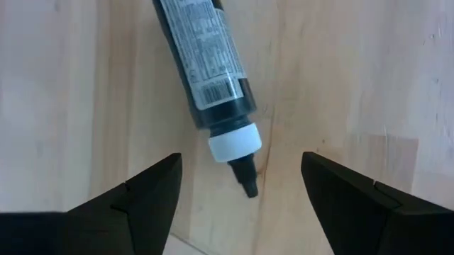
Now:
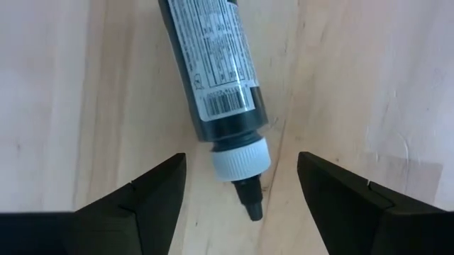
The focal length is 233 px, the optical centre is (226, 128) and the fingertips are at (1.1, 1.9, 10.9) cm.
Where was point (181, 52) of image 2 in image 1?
[178, 53]
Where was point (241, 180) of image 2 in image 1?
[236, 159]
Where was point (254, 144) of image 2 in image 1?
[245, 127]
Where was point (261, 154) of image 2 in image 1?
[252, 136]
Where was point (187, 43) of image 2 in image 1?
[182, 45]
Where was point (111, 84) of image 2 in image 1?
[118, 86]
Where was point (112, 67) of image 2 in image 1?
[118, 71]
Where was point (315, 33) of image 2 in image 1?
[294, 30]
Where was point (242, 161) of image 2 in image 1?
[236, 142]
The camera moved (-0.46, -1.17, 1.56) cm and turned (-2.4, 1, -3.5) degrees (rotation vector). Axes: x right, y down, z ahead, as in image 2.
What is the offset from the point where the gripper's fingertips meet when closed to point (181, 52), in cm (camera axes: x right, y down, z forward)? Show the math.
Same point in image 1: (178, 53)
Lens distortion: small
Without the rotation = (178, 53) rotated by (2.4, -1, 3.5) degrees = (178, 39)
Disparity in y = 39 − 52 = -13 px
Pixels from centre = 39 − 128 = -89 px
Depth = (focal length × move down − pixels from centre × move ahead) / disparity = (233 × (-1.17) − (-89) × 1.56) / (-13) = (-272.61 − (-138.84)) / (-13) = -133.77 / (-13) = 10.3 cm
Right of the camera = (x − centre x) × depth / focal length = (181 − 226) × 10.3 / 233 = -2.0 cm
Down from the camera = (y − centre y) × depth / focal length = (52 − 128) × 10.3 / 233 = -3.4 cm
Offset = (right, down, depth) − fingertips = (-2.0, -3.4, 10.3) − (1.1, 1.9, 10.9) = (-3.1, -5.3, -0.6) cm
Between the fingers? no
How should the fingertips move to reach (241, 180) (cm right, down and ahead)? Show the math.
Same point in image 1: (236, 159)
Lens distortion: small
Without the rotation = (236, 159) rotated by (2.4, -1, 3.5) degrees = (230, 150)
Disparity in y = 150 − 180 = -30 px
Pixels from centre = 150 − 128 = 22 px
Depth = (focal length × move down − pixels from centre × move ahead) / disparity = (233 × (-1.17) − 22 × 1.56) / (-30) = (-272.61 − 34.32) / (-30) = -306.93 / (-30) = 10.2 cm
Right of the camera = (x − centre x) × depth / focal length = (241 − 226) × 10.2 / 233 = 0.7 cm
Down from the camera = (y − centre y) × depth / focal length = (180 − 128) × 10.2 / 233 = 2.3 cm
Offset = (right, down, depth) − fingertips = (0.7, 2.3, 10.2) − (1.1, 1.9, 10.9) = (-0.4, 0.4, -0.7) cm
Between the fingers? yes
